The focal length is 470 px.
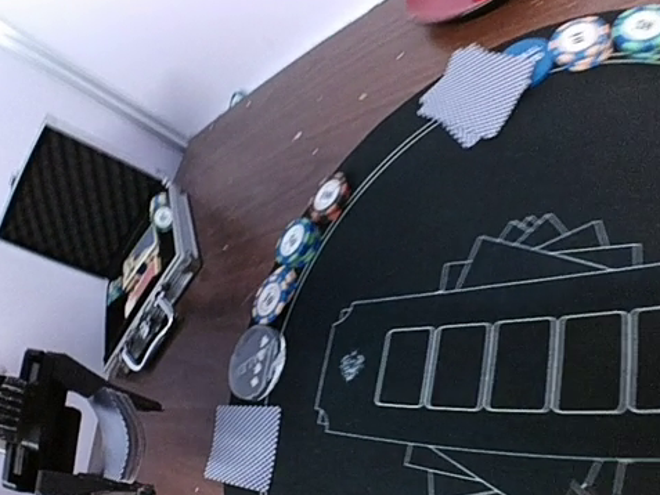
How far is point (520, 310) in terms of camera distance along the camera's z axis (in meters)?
0.219

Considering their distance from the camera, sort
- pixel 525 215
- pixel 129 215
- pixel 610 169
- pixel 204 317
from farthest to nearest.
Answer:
1. pixel 129 215
2. pixel 204 317
3. pixel 525 215
4. pixel 610 169

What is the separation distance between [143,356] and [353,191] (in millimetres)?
339

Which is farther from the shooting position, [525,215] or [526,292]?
[525,215]

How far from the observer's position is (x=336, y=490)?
0.248 metres

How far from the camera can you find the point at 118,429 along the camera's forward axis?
262 mm

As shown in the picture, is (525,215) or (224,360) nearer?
(525,215)

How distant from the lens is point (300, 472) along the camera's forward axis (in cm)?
27.4

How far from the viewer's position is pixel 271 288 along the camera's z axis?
371 millimetres

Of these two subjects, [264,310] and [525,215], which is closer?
[525,215]

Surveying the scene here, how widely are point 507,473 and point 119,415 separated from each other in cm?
22.7

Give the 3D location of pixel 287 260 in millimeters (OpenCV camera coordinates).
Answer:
(-33, 10, 365)

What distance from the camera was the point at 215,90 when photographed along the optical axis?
2.444ft

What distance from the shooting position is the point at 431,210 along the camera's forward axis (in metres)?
0.297

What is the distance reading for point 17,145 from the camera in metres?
0.646

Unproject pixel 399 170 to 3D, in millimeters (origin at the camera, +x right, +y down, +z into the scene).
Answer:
(50, -56, 338)

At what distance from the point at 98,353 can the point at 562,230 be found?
2.272ft

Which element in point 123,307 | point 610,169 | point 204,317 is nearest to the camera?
point 610,169

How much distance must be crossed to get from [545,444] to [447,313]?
0.093 meters

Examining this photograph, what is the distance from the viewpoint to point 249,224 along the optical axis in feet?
1.572

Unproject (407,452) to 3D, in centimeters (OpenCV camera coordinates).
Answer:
(4.0, 10.8, 22.8)

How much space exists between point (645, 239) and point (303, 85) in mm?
450

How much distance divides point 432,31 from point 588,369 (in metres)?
0.337
